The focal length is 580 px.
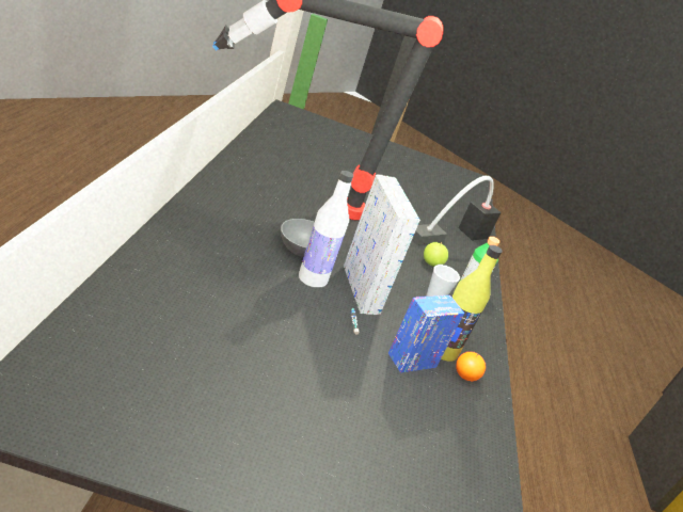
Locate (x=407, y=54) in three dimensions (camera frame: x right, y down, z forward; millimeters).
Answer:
(315, -963, 2780)

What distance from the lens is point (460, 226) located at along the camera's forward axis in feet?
6.388

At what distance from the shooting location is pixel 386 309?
57.48 inches

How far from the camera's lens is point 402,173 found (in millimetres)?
2205

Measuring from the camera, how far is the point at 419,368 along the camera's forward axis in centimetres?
130.4

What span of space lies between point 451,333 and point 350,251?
38.4 cm

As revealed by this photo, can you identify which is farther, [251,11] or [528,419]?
[528,419]

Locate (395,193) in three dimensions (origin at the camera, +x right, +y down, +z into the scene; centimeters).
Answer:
(12.7, -14.6, 136.0)

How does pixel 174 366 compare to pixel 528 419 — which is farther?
pixel 528 419

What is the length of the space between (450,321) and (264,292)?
440mm

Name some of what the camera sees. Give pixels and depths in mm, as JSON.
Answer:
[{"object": "cup", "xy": [442, 281], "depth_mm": 1494}, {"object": "box", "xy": [425, 333], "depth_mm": 1228}, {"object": "bottle", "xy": [472, 301], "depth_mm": 1266}]

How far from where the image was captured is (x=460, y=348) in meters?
1.348

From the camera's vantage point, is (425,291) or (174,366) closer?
(174,366)

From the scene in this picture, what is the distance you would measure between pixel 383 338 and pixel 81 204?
694 millimetres

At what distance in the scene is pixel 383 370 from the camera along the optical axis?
1273 mm

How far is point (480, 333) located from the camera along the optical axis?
1492 mm

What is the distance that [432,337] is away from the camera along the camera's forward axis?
1249 millimetres

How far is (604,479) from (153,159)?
2300 mm
